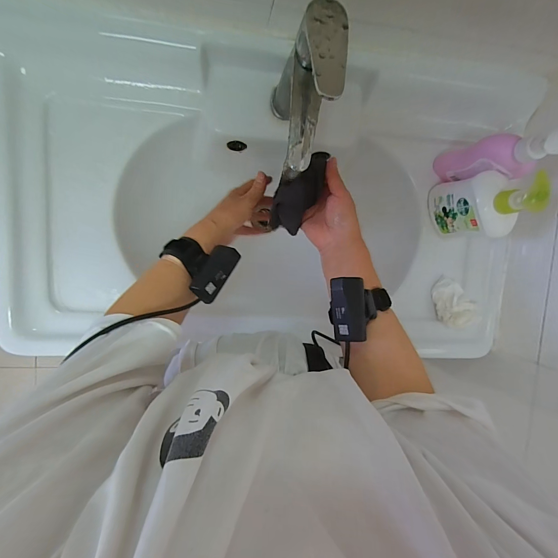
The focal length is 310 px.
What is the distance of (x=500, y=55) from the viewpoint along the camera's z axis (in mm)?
502

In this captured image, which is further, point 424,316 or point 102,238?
point 424,316

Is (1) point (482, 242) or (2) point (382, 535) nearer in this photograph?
(2) point (382, 535)

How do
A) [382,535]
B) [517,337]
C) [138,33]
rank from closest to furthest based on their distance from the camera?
1. [382,535]
2. [138,33]
3. [517,337]

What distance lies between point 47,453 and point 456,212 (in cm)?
54.2

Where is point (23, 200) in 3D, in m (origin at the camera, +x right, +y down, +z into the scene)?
(-0.357, -0.109, 0.418)

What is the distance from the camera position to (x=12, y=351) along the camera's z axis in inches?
16.69

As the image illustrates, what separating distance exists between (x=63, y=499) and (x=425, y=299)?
0.58 m

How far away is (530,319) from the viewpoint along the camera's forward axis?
510 millimetres

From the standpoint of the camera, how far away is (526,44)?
0.48 meters

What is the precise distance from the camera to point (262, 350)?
386 millimetres

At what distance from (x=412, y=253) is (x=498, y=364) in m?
0.24

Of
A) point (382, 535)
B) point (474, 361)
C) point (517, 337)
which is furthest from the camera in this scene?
point (474, 361)

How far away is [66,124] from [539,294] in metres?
0.74

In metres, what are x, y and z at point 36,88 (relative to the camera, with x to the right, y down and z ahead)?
(-0.322, -0.253, 0.401)

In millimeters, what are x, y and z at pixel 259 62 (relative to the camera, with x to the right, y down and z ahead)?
(-29, -307, 445)

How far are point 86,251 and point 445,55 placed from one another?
0.64 m

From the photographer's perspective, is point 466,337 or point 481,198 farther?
point 466,337

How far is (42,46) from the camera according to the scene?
0.39 meters

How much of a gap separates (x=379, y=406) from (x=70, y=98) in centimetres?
55.0

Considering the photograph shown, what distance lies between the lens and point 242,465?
0.20 meters

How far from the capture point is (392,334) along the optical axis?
35.4cm

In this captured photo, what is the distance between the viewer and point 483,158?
1.474ft
